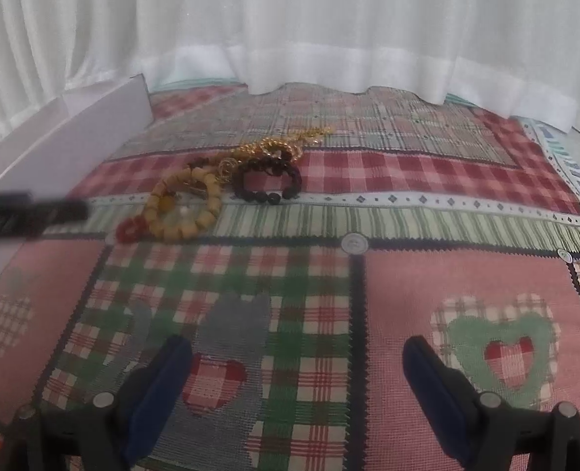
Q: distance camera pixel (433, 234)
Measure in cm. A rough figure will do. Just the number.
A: 26
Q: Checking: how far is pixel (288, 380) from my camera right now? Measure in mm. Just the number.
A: 179
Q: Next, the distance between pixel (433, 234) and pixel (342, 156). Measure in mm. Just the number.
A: 153
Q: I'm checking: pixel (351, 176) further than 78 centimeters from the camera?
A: No.
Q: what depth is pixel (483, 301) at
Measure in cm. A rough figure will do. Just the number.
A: 20
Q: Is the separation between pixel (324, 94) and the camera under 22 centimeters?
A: No.
